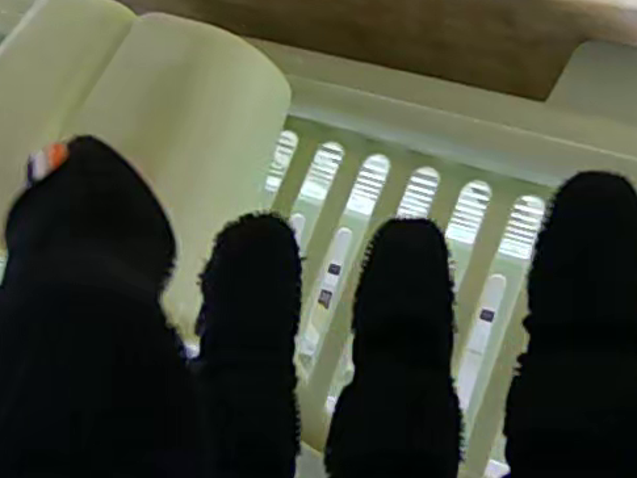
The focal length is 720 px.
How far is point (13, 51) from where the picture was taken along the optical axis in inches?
10.95

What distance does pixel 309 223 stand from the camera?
0.943 ft

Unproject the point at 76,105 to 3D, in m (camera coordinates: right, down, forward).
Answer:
(-0.081, -0.045, 0.259)

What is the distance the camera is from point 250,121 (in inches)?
10.04

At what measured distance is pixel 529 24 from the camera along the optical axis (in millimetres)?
273

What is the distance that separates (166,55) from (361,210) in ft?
0.291

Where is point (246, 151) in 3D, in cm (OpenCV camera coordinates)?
(-2.4, -3.0, 25.5)

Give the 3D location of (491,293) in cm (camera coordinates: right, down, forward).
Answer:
(6.2, 2.0, 25.1)

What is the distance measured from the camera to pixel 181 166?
0.766 feet

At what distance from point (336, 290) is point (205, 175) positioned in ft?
0.222

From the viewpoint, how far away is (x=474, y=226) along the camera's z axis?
0.262 metres

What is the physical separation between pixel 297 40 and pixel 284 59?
91 millimetres

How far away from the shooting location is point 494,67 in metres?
0.322

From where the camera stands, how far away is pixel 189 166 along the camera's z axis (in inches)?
9.29

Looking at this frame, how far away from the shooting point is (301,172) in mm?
293
